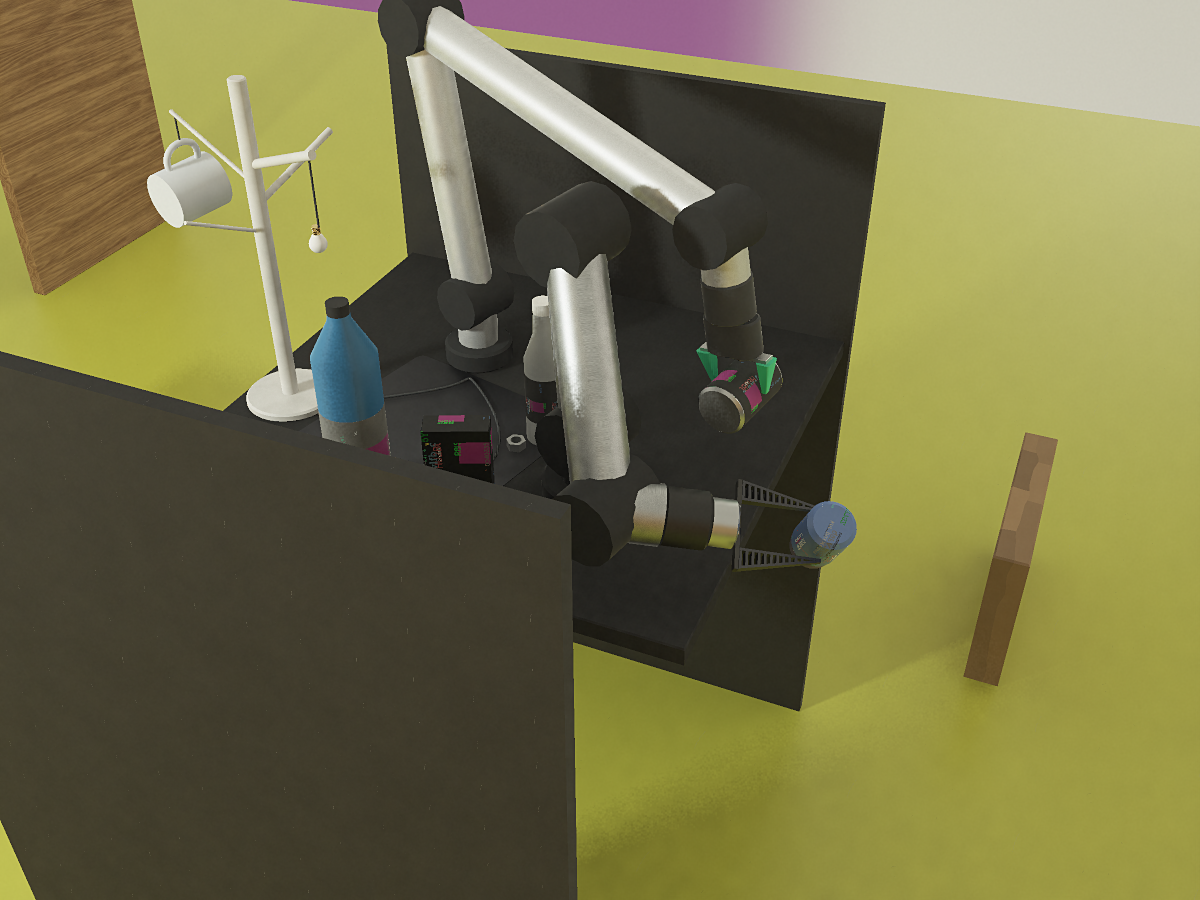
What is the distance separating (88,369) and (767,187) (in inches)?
98.57

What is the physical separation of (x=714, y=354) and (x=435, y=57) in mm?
594

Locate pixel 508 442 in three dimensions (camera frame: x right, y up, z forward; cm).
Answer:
(-13.6, 1.1, 184.0)

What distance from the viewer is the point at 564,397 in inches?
59.31

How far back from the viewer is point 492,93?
67.25 inches

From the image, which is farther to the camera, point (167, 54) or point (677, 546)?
point (167, 54)

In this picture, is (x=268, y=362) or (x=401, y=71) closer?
(x=401, y=71)

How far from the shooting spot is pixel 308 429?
1.891 meters

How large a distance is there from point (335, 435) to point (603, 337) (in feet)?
1.322

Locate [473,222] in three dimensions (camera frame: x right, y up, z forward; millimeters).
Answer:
(-194, 350, 1909)

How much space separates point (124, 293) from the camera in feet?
13.481

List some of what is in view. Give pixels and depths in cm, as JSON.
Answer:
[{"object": "nut", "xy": [516, 443], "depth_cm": 183.8}, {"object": "mug", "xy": [188, 185], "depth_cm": 182.4}]

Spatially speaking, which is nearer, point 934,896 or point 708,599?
point 708,599

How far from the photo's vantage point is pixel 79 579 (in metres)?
1.281

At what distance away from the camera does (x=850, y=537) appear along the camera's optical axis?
1494 mm

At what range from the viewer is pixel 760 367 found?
1.652 metres

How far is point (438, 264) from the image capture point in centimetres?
232.9

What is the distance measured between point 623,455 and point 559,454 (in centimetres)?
19.7
